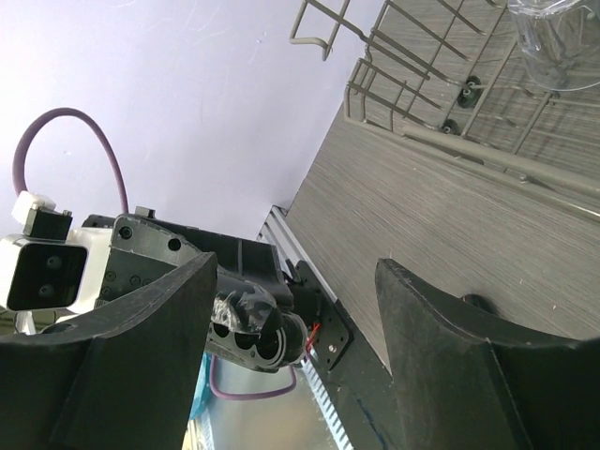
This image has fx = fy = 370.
### please estimate depth for the spot at (233, 277)
(Unit: inches) A rough figure will do. Number only.
7

### Order the spot at (74, 427) and the spot at (487, 271) by distance to the camera: which is closest?
spot at (74, 427)

### Given 55 inches, is the spot at (266, 103) nearer the camera than that?
Yes

### how far away is the spot at (404, 317) from the camera in this shot
(Unit: inches) A rough figure will do. Number only.
4

### Find the distance between the spot at (266, 103) and the spot at (487, 271). (Unit: inches) A rough figure will do. Number only.
20

